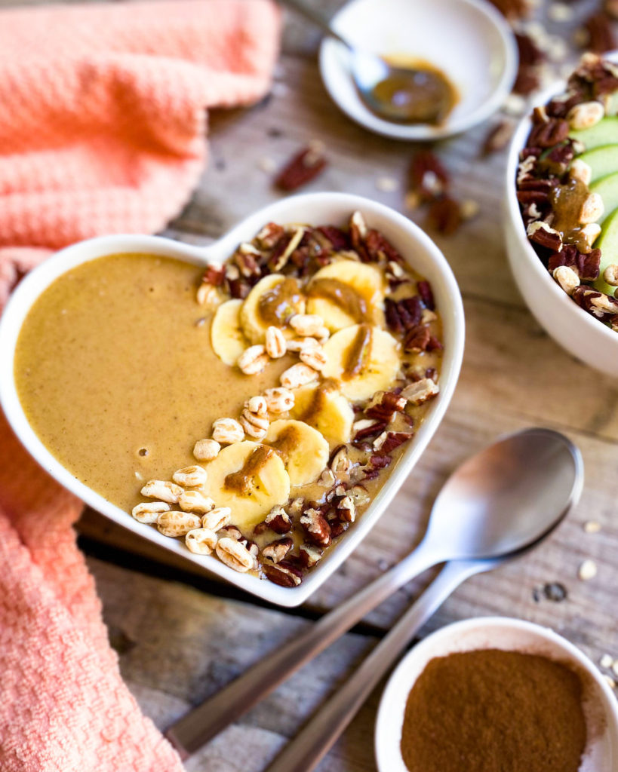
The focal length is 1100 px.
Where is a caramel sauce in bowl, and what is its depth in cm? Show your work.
Pixel: (413, 93)
Opposite edges: (371, 90), (458, 96)
Size in the image = sqrt((458 - 371)**2 + (96 - 90)**2) = 87 px
Real size ~ 3.8 cm
Depth = focal length * real size / size in the image = 1100 * 3.8 / 87 = 48.0 cm
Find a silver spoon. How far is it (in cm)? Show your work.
Pixel: (459, 534)
Opposite edges: (182, 756), (574, 447)
Size in the image = sqrt((574 - 182)**2 + (756 - 447)**2) = 499 px
Real size ~ 18.9 cm
Depth = focal length * real size / size in the image = 1100 * 18.9 / 499 = 41.7 cm
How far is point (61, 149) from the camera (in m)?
0.462
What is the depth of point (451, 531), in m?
0.420
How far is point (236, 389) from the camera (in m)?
0.389
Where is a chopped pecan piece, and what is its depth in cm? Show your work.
Pixel: (427, 177)
Opposite edges: (425, 150), (429, 200)
Size in the image = sqrt((429 - 425)**2 + (200 - 150)**2) = 50 px
Real size ~ 2.1 cm
Depth = focal length * real size / size in the image = 1100 * 2.1 / 50 = 46.2 cm
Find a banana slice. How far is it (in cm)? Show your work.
Pixel: (247, 482)
Opposite edges: (213, 460), (284, 503)
Size in the image = sqrt((284 - 213)**2 + (503 - 460)**2) = 83 px
Real size ~ 2.8 cm
Depth = focal length * real size / size in the image = 1100 * 2.8 / 83 = 37.1 cm
